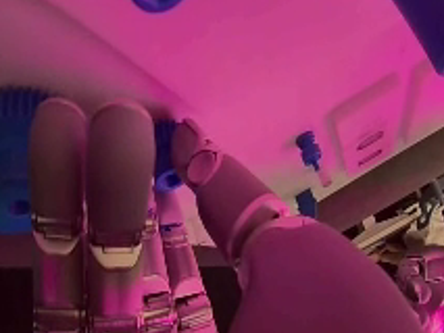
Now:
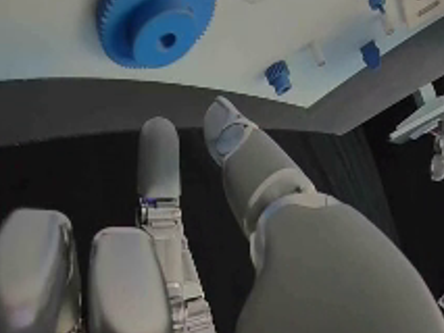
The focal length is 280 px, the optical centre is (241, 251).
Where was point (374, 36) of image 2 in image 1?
[310, 185]
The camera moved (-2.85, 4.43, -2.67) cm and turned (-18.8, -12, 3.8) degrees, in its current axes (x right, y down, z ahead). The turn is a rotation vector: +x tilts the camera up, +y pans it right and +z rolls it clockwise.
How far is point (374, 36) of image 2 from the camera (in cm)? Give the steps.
Match in image 1: (310, 185)
Lens distortion: too large to triangulate
Depth: about 24.4 cm
